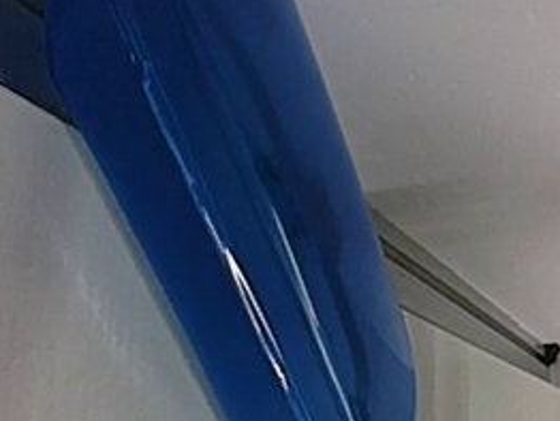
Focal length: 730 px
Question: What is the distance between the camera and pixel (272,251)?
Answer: 0.152 m

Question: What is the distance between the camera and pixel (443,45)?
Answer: 0.210 m

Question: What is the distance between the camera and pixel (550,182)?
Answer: 0.307 m

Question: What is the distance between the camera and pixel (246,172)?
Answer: 0.147 m

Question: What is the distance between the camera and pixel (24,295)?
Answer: 0.136 m

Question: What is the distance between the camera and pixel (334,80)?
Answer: 0.233 m

